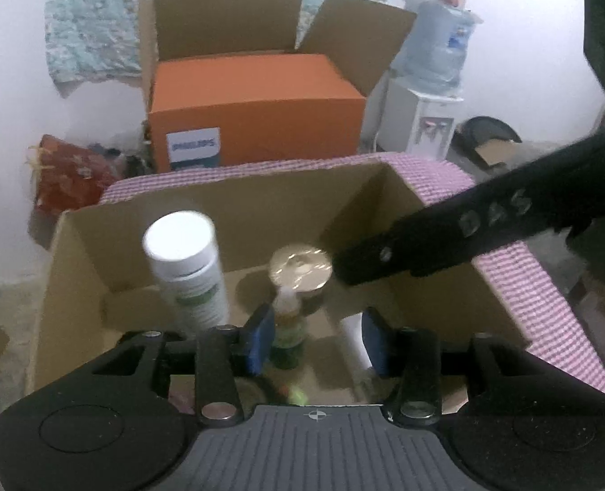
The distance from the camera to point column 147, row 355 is 3.2 in.
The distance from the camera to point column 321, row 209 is 12.7 in.
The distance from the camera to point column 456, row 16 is 37.8 in.
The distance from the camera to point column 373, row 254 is 5.3 in.
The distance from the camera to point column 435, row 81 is 46.8 in.
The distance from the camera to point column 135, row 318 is 11.4 in.
